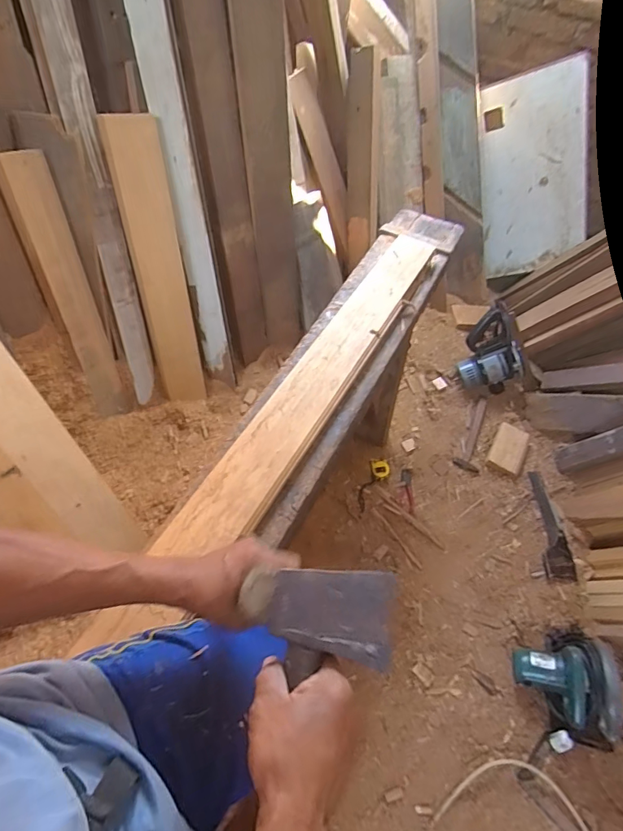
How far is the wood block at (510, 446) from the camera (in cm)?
144.9
